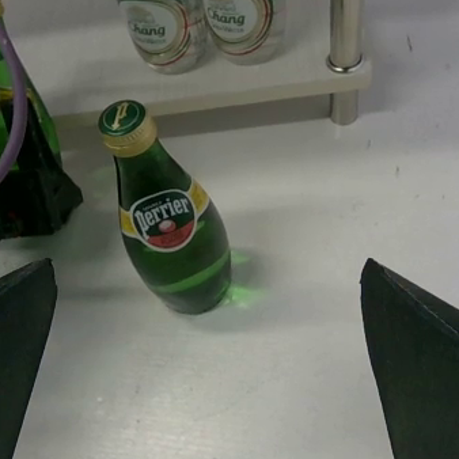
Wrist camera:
What's the actual width across the gold-printed cap near <126, 128>?
Around 27 mm.
Could you estimate how far the gold-printed cap near <126, 128> is from the camera?
Around 267 mm.
How far back from the lens is the shelf leg near <351, 8>?
Around 385 mm.
